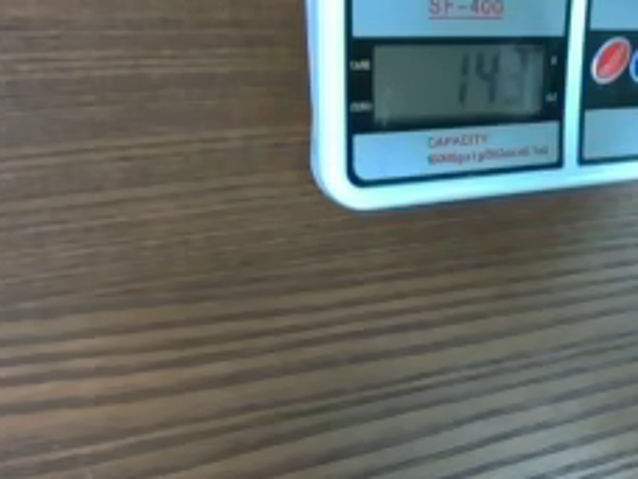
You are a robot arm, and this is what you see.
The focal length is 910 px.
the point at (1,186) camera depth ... 22.9 cm.
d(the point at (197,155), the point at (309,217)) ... 3.3 cm.
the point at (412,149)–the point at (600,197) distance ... 7.8 cm.
